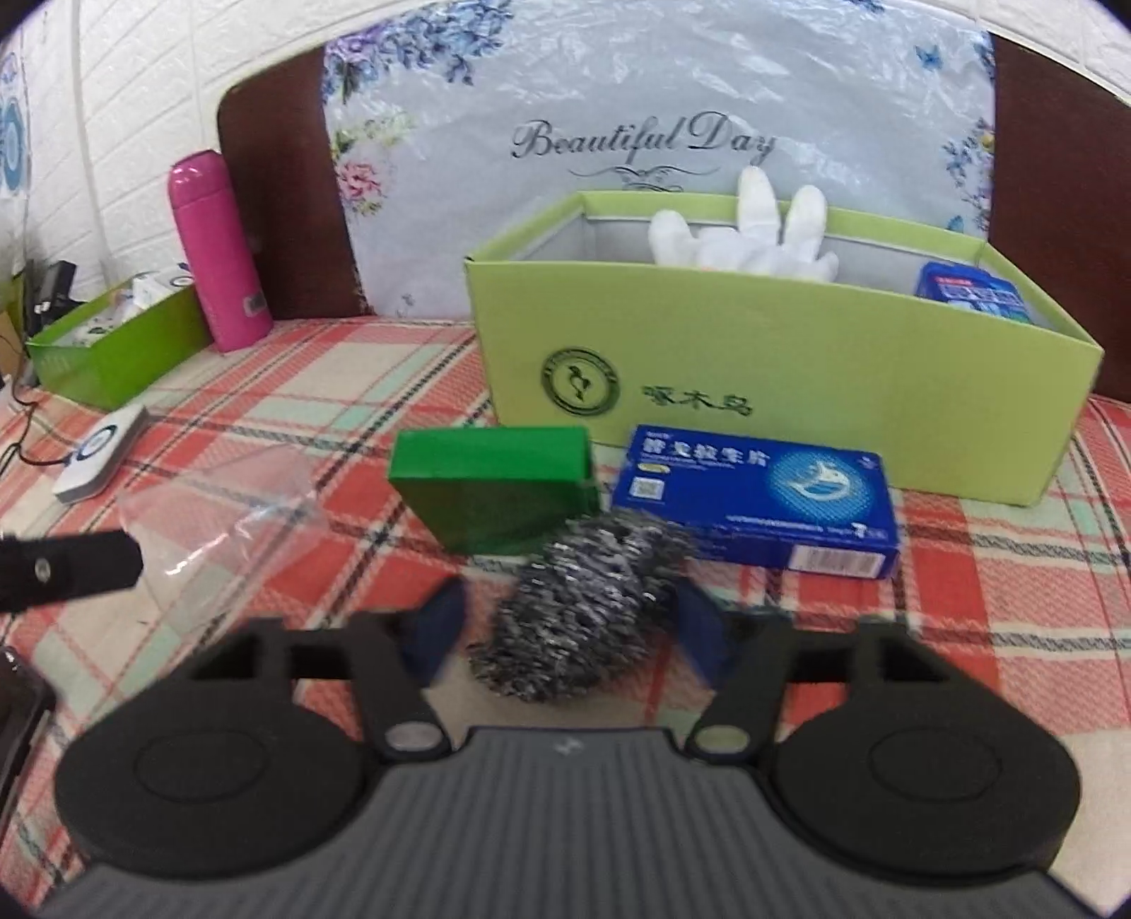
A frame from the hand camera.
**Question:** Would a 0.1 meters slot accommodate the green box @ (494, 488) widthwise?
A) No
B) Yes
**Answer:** B

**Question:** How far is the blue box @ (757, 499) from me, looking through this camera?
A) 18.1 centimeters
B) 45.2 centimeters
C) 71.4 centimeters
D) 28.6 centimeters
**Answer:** A

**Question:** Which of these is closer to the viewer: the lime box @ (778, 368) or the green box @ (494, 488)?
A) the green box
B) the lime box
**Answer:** A

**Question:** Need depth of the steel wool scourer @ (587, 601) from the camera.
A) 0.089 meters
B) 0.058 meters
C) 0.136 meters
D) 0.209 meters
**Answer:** C

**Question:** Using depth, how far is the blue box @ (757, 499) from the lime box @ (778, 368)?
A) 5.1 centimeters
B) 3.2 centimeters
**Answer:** A

